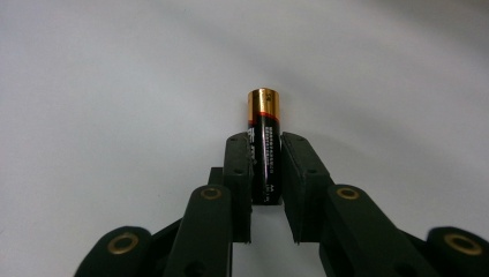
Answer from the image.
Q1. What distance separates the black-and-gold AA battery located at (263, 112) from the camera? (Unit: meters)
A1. That's 0.089 meters.

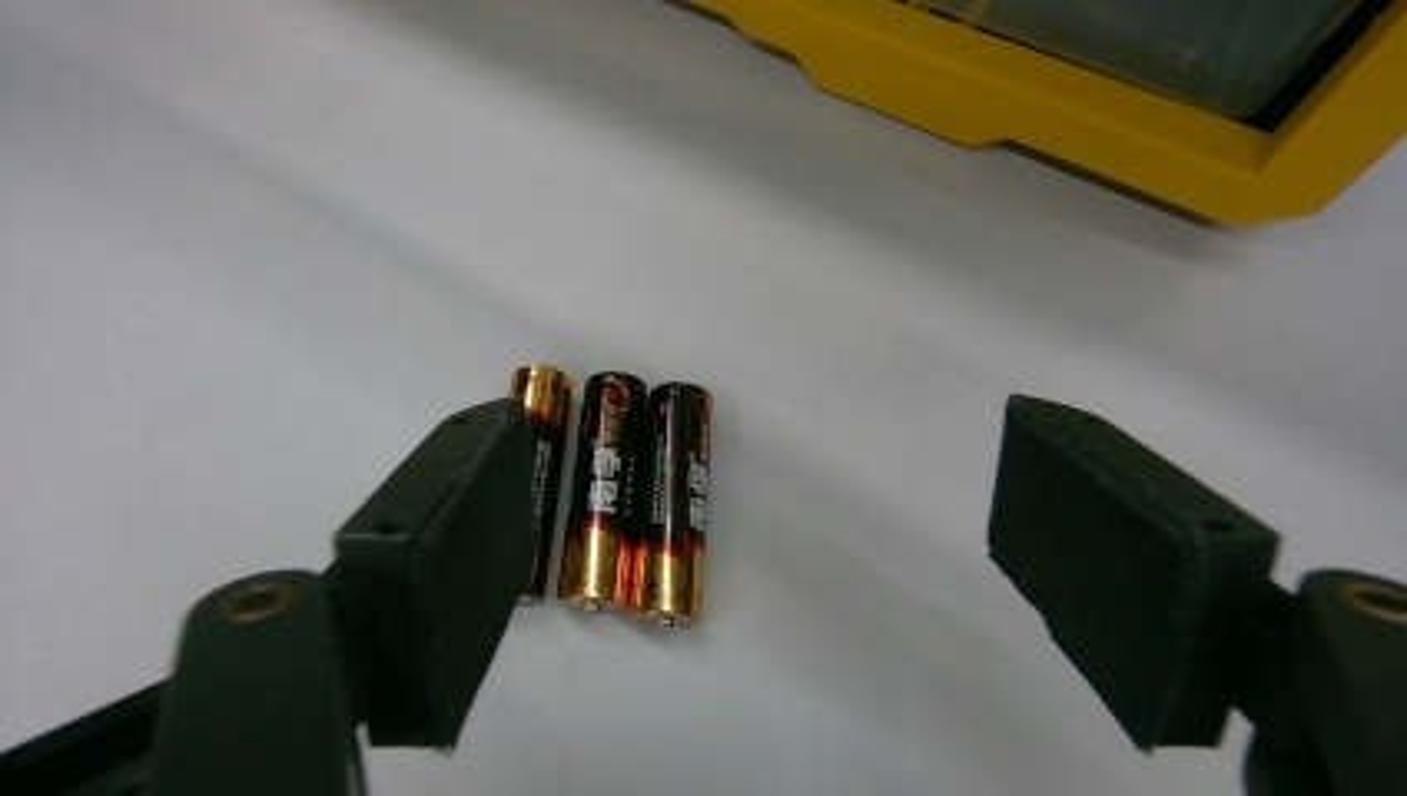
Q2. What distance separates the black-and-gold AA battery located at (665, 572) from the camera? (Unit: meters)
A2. That's 0.138 meters.

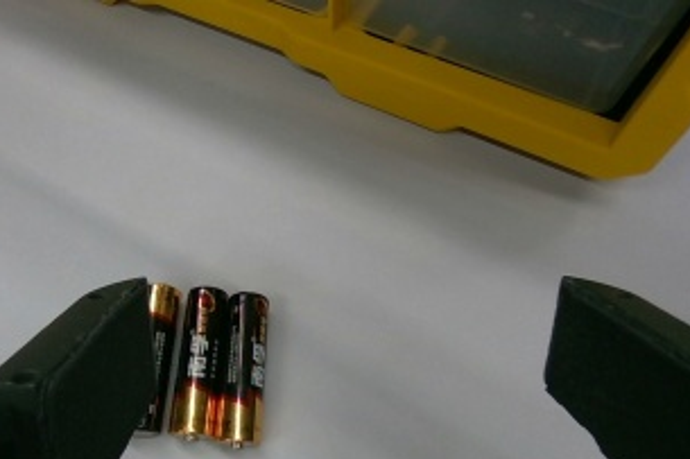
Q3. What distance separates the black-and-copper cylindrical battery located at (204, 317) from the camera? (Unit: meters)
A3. That's 0.162 meters.

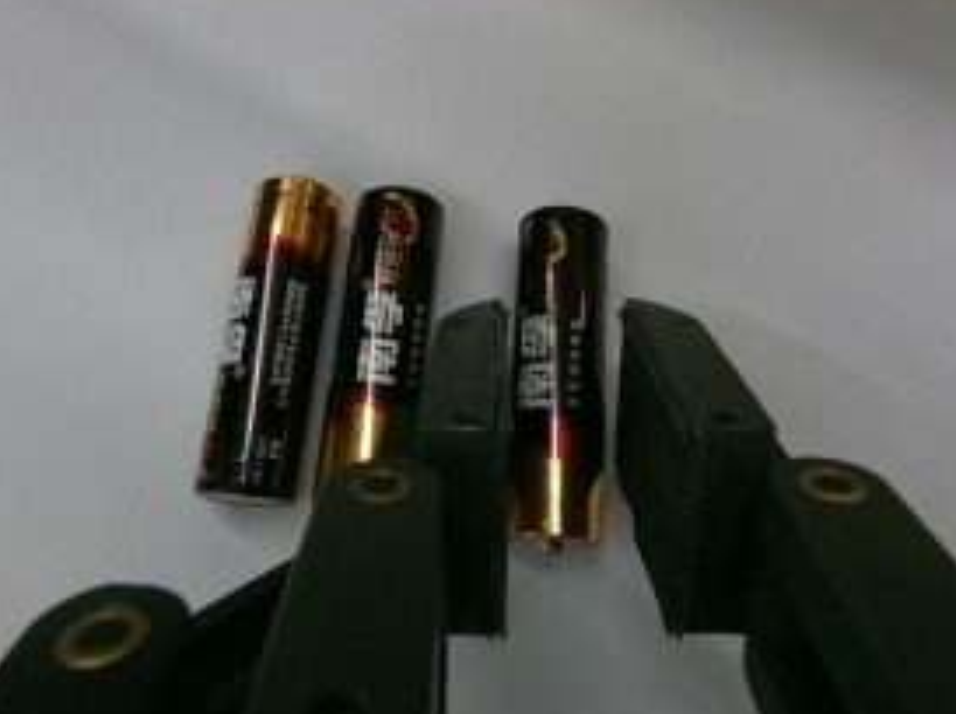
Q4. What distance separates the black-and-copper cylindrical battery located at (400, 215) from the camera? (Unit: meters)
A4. That's 0.115 meters.

